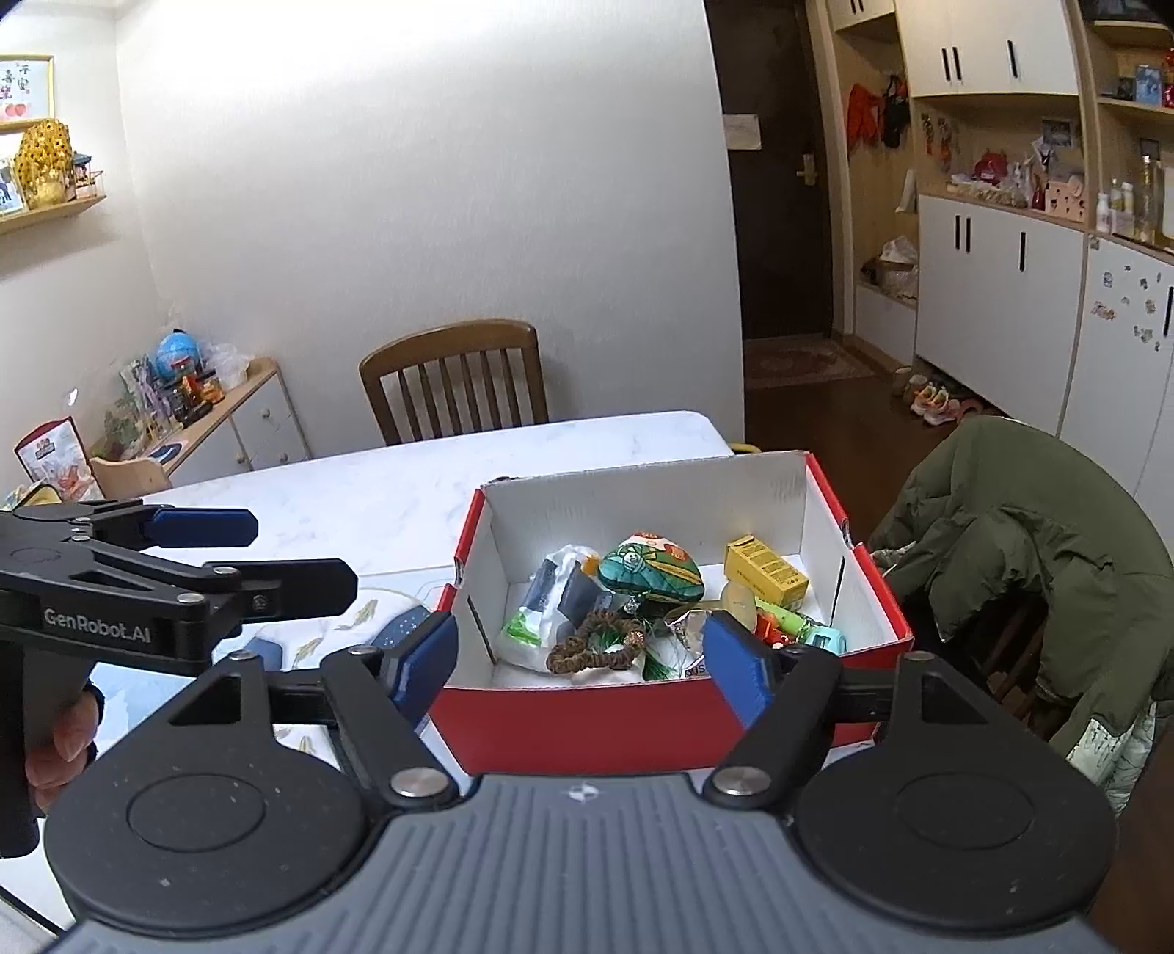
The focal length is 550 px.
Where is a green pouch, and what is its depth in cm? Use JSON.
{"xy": [650, 573], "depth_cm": 39.7}
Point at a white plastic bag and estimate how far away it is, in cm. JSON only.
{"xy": [547, 610], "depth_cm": 40.6}
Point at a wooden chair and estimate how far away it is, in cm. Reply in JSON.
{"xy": [456, 382], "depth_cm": 137.9}
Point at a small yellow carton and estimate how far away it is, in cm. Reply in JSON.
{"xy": [764, 569], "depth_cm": 42.1}
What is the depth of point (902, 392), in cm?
224.4
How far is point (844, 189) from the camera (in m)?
2.438
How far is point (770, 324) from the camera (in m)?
2.970
